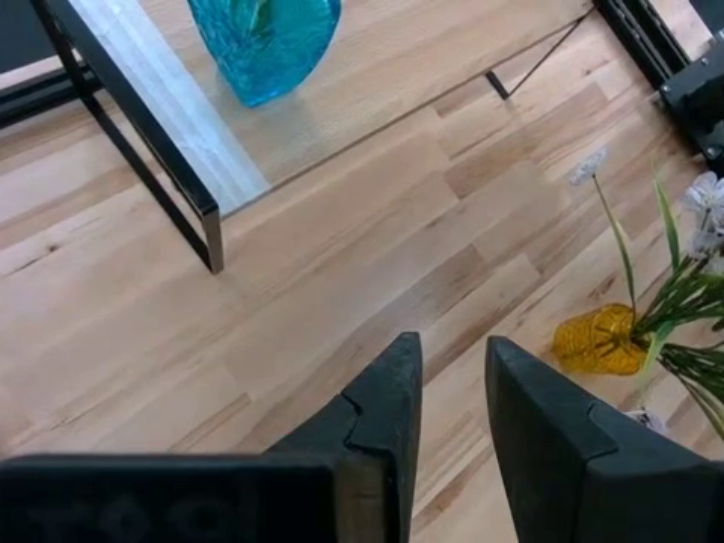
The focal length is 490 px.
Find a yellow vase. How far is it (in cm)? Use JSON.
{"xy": [595, 347], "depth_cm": 50.1}
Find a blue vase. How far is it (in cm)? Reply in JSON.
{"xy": [266, 36], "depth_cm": 27.6}
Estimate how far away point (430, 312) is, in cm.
50.7
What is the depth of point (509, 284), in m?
0.546
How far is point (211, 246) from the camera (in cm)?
35.9
